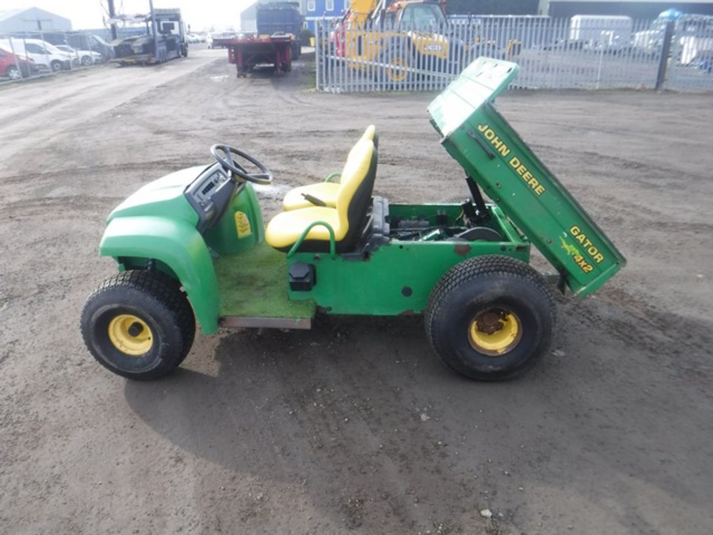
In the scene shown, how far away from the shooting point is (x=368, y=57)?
16.6 m

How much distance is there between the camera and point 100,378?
153 inches

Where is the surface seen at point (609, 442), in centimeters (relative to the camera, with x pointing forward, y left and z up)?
(322, -135, -93)

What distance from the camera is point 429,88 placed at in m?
16.8

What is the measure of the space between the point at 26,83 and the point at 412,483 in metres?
22.6

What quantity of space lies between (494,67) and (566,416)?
7.07ft

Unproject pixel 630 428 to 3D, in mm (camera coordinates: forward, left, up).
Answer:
(3324, -1506, -887)

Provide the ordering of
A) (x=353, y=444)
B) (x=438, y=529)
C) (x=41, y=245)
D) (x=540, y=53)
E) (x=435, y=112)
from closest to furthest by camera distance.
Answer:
1. (x=438, y=529)
2. (x=353, y=444)
3. (x=435, y=112)
4. (x=41, y=245)
5. (x=540, y=53)

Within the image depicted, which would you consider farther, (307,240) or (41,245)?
(41,245)

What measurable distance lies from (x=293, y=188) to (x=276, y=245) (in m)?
4.11

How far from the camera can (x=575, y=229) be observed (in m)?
3.61

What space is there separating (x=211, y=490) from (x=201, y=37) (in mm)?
66316

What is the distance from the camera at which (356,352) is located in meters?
4.10

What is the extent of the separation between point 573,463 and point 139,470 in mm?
2214

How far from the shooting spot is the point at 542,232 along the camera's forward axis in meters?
3.62

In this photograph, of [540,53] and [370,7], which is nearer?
[540,53]

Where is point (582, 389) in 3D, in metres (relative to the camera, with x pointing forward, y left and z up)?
(3.68, -1.37, -0.74)

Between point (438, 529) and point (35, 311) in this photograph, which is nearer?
point (438, 529)

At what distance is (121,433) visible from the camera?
3.37m

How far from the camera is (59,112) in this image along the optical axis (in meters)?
14.0

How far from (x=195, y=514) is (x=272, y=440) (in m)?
0.59

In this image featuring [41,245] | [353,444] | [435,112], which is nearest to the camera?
[353,444]

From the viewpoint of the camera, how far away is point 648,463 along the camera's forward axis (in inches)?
121
